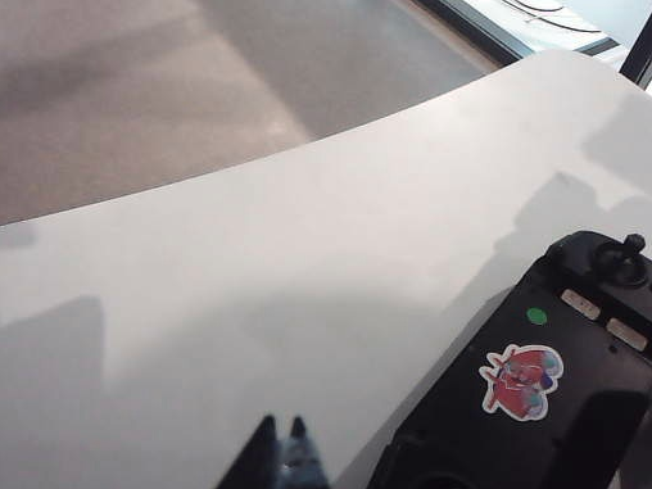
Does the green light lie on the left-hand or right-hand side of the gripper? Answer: That's right.
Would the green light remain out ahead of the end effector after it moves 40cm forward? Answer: no
